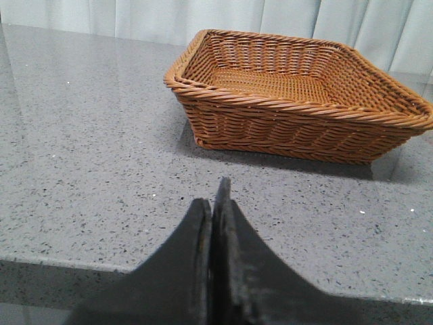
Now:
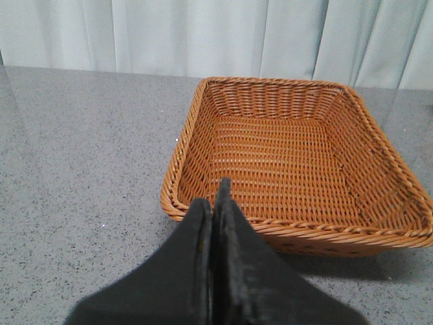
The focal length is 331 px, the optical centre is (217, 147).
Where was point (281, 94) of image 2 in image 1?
[280, 50]
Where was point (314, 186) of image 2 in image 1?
hidden
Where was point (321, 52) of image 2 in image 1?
[317, 28]
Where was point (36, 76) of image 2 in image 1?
[34, 33]
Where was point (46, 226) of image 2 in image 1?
[39, 123]
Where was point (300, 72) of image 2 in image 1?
hidden
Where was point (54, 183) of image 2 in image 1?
[49, 97]
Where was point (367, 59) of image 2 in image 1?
[360, 38]
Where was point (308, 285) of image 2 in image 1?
on the gripper
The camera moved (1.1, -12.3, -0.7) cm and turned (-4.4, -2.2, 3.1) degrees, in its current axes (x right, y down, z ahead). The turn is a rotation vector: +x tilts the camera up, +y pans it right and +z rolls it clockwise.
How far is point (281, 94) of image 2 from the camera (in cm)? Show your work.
In image 1: (280, 50)
Lens distortion: small
Without the rotation = (280, 50) rotated by (4.4, 2.2, -3.1) degrees = (289, 17)
Shift in y = 17 - 94 = -77 px
Pixels from centre = 17 - 147 = -130 px
Depth = (focal length * move down - pixels from centre * move ahead) / shift = (331 * (-12.3) - (-130) * (-0.7)) / (-77) = (-4071.3 - 91) / (-77) = -4162.3 / (-77) = 54.1 cm
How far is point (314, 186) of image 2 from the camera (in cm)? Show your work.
In image 1: hidden, so can't triangulate
Depth ≈ 40.6 cm
